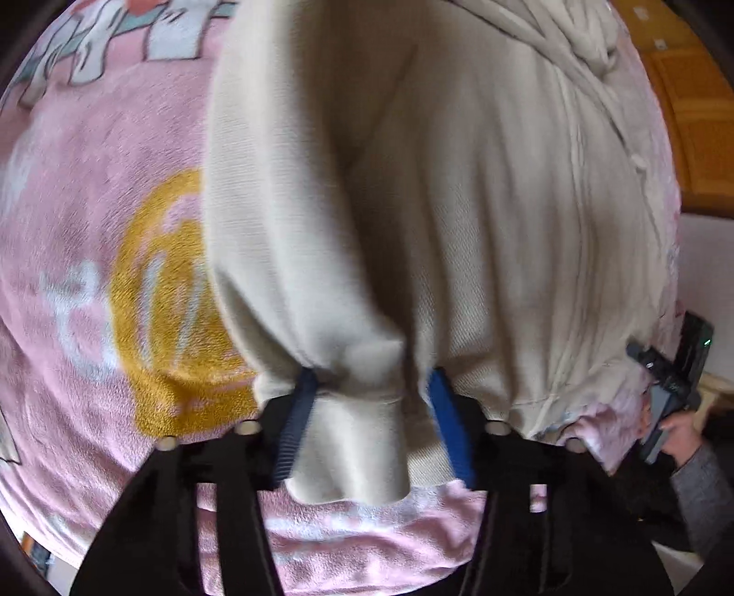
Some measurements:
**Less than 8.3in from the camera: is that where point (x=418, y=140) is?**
yes

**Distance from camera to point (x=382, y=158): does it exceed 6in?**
no

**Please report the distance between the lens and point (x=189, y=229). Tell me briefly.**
Roughly 4.0in.

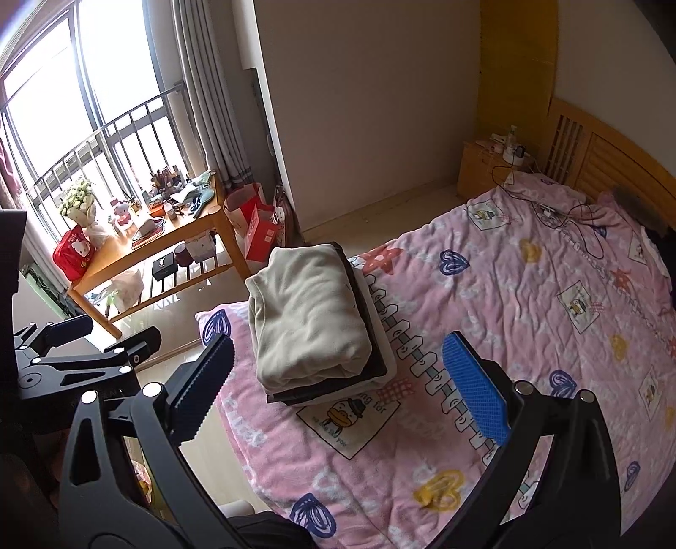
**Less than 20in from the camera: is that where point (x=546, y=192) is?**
no

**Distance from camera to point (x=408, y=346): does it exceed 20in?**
yes

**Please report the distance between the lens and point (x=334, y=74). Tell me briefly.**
Roughly 40.8in.

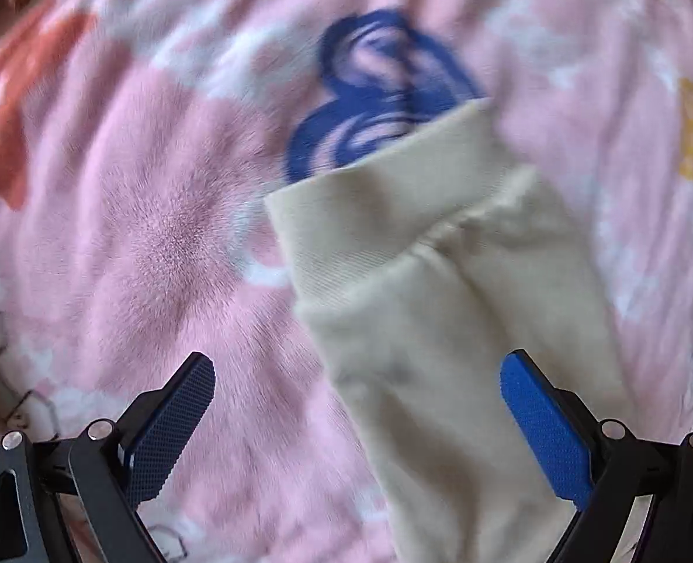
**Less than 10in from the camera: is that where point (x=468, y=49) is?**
yes

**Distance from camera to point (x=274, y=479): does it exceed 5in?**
yes

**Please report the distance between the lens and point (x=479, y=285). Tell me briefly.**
Roughly 6.7in.

